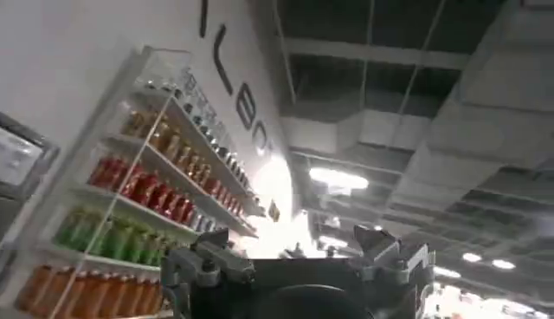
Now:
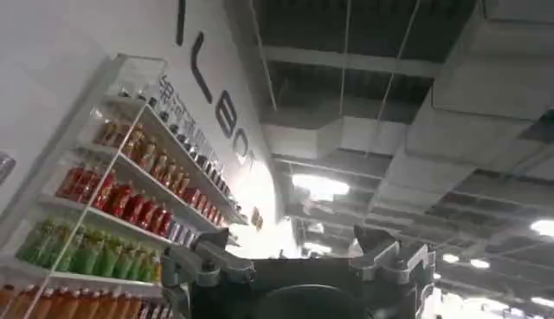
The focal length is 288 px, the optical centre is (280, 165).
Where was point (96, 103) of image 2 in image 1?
[124, 95]
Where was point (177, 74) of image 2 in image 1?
[200, 67]
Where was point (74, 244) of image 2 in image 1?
[105, 229]
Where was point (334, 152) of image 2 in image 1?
[354, 147]
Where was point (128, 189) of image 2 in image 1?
[154, 179]
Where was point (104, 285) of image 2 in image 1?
[131, 270]
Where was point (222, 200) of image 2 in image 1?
[241, 192]
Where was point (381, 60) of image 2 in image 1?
[405, 52]
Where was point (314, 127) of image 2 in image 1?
[334, 121]
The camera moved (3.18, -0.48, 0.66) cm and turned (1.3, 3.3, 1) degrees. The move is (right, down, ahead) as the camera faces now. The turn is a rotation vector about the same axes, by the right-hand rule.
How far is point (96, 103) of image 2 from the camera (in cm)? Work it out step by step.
In image 1: (124, 95)
Lens distortion: small
Without the rotation = (124, 95) rotated by (-1.3, -3.3, -1) degrees = (102, 103)
Shift in x = 102 − 96 = 6 px, too small to triangulate
Depth by eye ≈ 163.1 cm
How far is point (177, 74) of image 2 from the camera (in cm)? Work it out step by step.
In image 1: (200, 67)
Lens distortion: small
Without the rotation = (200, 67) rotated by (-1.3, -3.3, -1) degrees = (181, 74)
Shift in x = 181 − 177 = 4 px, too small to triangulate
Depth by eye ≈ 251.1 cm
